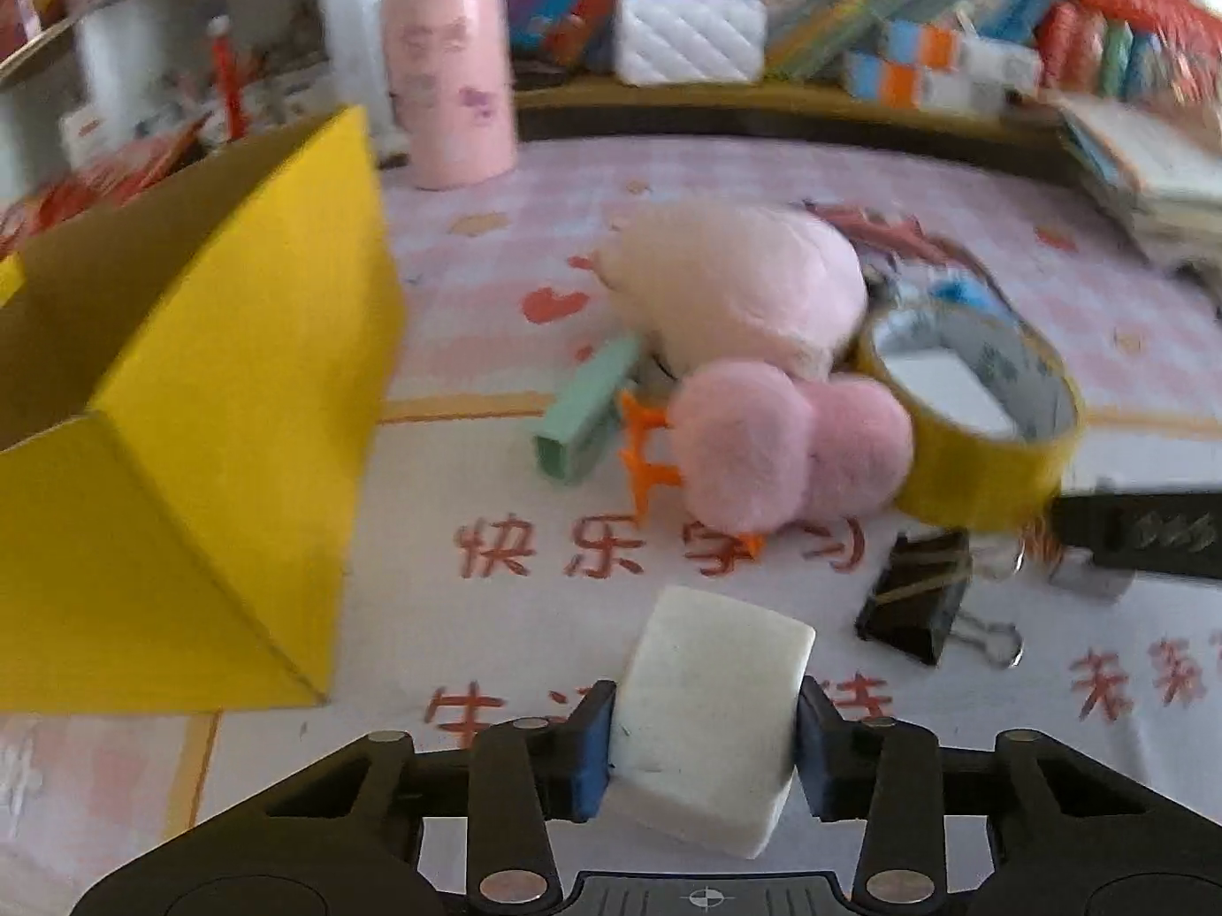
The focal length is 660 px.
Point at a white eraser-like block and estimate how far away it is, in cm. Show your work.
Pixel: (715, 683)
Opposite edges: (675, 836), (743, 602)
Apparent size = sqrt((743 - 675)^2 + (836 - 602)^2) = 244 px
Actual size: about 5.3 cm
Depth = focal length * actual size / apparent size = 660 * 5.3 / 244 = 14.3 cm
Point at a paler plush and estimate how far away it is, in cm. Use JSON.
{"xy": [733, 278], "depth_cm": 21.0}
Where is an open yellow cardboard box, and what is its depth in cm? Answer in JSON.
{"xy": [178, 454], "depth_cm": 10.9}
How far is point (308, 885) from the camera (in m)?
0.053
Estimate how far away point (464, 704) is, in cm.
17.8
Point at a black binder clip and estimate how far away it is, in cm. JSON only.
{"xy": [920, 596], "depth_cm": 19.0}
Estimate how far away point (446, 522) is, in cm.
21.9
